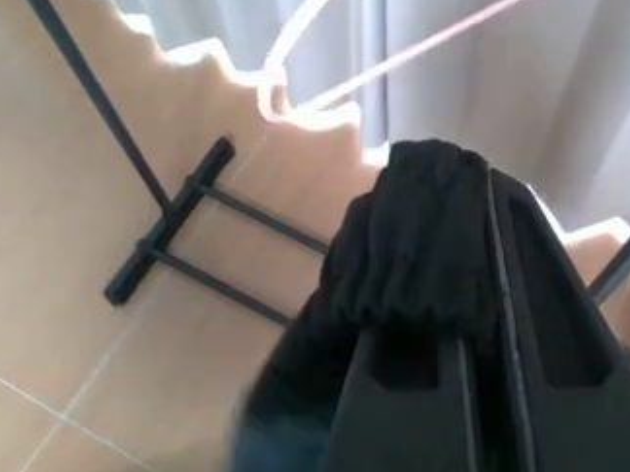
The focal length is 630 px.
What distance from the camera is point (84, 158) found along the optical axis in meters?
1.47

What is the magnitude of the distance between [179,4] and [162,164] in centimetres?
34.3

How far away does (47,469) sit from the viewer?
1203 mm

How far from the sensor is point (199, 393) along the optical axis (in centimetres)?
123.0

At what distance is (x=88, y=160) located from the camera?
146.8 centimetres

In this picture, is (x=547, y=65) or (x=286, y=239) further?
(x=286, y=239)

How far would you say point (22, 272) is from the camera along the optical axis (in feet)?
4.50

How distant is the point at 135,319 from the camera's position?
1.30m

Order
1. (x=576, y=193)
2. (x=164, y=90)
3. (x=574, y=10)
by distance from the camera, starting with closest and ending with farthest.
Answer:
(x=574, y=10) < (x=576, y=193) < (x=164, y=90)

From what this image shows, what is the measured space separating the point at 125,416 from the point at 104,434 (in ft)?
0.15

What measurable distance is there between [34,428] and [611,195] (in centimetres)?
113.5

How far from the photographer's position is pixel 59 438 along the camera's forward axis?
1.23m

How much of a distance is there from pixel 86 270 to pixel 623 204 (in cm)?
107.0

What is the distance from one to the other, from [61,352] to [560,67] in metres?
1.05

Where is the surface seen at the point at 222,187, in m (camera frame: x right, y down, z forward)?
(-0.187, -0.106, 1.397)

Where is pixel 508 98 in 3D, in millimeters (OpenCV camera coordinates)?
(338, -241, 1054)

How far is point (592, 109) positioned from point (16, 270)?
3.751ft

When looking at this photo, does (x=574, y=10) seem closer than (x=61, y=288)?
Yes

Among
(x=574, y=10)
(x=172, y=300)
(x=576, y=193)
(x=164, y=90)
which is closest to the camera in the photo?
(x=574, y=10)

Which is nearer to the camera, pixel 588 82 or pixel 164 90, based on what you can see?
pixel 588 82

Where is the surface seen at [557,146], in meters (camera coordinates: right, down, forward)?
(0.452, -0.167, 1.117)

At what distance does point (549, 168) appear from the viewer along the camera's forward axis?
3.859ft

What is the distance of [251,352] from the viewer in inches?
49.03
